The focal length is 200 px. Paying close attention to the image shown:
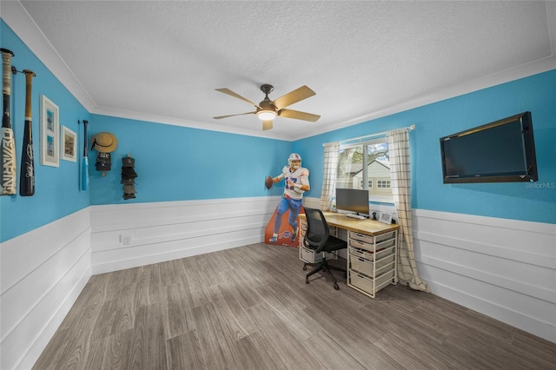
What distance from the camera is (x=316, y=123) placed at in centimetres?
364

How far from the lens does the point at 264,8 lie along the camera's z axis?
1.17 metres

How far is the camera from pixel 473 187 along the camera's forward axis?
6.78 feet

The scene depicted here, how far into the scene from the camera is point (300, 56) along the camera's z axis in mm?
1630

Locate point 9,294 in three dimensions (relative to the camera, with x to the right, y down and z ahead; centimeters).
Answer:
(-159, 65, 117)

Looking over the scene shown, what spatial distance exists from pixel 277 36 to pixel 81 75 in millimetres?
2004

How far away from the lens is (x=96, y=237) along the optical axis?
109 inches

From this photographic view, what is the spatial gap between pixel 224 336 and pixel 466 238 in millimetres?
2600

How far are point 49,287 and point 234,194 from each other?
8.62 ft

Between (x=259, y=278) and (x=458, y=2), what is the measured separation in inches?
120

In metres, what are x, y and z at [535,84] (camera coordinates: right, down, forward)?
(2.27, -0.88, 1.74)

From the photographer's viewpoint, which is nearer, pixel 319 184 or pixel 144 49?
pixel 144 49

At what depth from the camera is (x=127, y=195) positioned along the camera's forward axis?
114 inches

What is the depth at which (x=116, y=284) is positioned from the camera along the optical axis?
8.17ft

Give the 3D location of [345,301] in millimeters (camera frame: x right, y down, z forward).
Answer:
(741, 1286, 2168)

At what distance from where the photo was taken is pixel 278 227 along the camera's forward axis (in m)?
3.99

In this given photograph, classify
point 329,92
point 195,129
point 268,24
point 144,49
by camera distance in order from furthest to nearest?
point 195,129
point 329,92
point 144,49
point 268,24

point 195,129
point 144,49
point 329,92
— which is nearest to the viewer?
point 144,49

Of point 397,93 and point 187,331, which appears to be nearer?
point 187,331

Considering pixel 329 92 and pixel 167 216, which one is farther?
pixel 167 216

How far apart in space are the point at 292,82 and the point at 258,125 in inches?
68.6

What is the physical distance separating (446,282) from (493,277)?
1.33 feet

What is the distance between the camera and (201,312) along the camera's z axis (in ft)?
6.51
